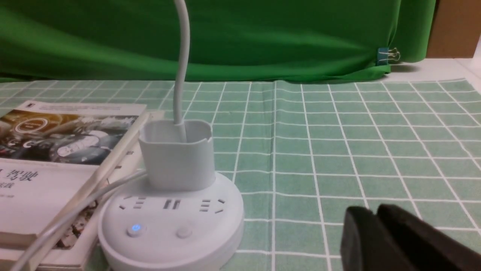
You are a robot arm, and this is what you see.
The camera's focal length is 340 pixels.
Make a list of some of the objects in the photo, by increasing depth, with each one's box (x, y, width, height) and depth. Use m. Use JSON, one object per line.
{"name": "round white power strip", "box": [98, 172, 146, 99], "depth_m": 0.299}
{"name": "book", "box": [0, 143, 142, 128], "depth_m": 0.311}
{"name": "white plastic cup", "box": [139, 120, 76, 72], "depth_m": 0.324}
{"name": "book", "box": [0, 100, 148, 148], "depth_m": 0.384}
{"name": "green cloth", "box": [0, 0, 435, 82], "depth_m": 0.637}

